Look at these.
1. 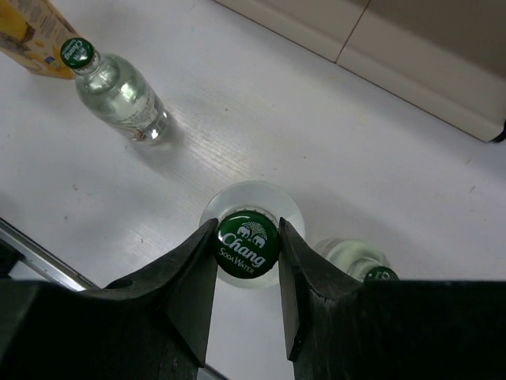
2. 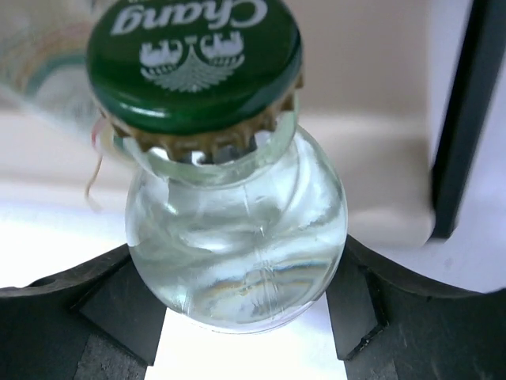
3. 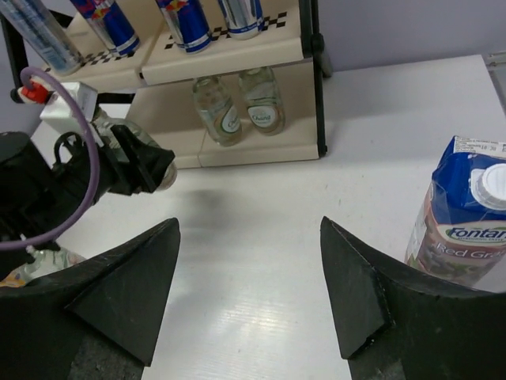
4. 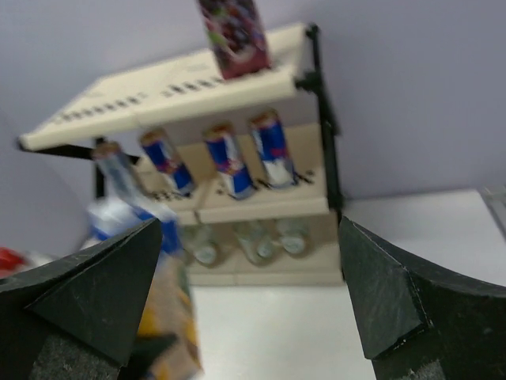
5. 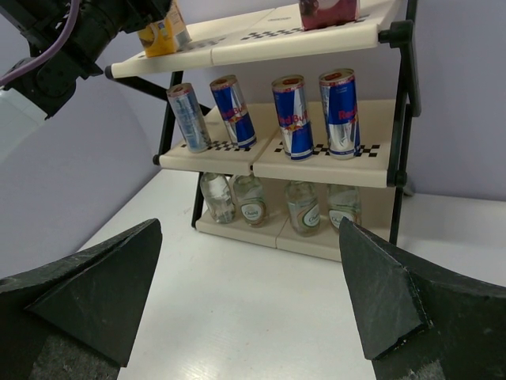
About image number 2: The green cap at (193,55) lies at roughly 2.3 inches from the camera.
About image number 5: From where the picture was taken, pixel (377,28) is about 13.4 inches away.
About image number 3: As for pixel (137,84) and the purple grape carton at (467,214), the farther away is pixel (137,84).
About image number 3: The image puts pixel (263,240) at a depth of 19.7 inches.
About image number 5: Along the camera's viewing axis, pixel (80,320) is 3.4 inches out.
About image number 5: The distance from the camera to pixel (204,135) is 25.5 inches.
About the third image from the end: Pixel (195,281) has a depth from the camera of 19.4 inches.
